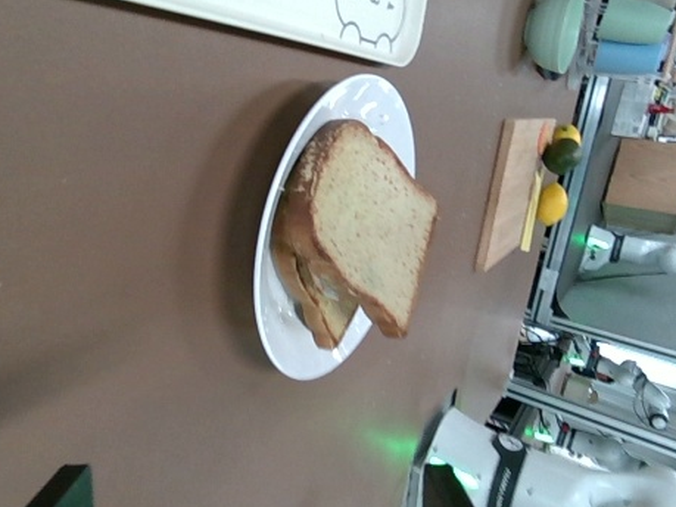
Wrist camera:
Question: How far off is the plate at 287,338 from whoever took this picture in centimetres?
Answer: 41

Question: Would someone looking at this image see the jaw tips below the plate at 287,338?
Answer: yes

